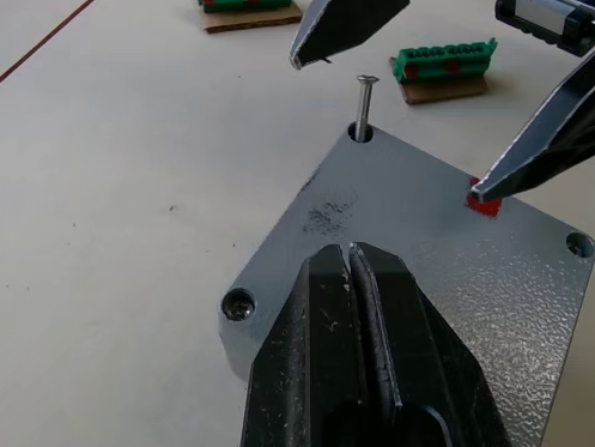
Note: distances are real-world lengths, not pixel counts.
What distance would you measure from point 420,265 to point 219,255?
78mm

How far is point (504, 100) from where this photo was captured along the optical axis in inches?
8.98

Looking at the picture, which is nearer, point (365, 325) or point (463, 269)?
point (365, 325)

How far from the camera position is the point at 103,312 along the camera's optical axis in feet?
0.510

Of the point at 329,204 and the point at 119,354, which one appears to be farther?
the point at 119,354

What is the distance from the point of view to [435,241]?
0.123 metres

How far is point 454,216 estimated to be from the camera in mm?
127

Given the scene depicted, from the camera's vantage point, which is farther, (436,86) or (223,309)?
(436,86)

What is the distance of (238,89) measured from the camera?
21.2 centimetres

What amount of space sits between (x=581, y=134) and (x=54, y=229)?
0.166 metres

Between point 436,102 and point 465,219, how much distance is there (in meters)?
0.114

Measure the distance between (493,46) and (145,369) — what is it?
7.99 inches

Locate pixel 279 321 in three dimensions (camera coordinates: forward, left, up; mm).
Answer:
(74, 3, -15)

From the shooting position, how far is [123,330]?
0.153 metres

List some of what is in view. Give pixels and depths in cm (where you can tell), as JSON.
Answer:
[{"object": "table", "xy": [98, 174]}, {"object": "screw", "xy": [365, 106], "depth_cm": 13.4}, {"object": "lid", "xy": [420, 259], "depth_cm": 12.0}]

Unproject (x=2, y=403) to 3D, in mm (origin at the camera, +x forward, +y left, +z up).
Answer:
(139, 87, -53)

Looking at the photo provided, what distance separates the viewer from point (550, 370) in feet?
0.351

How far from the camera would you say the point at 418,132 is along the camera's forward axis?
0.696 ft
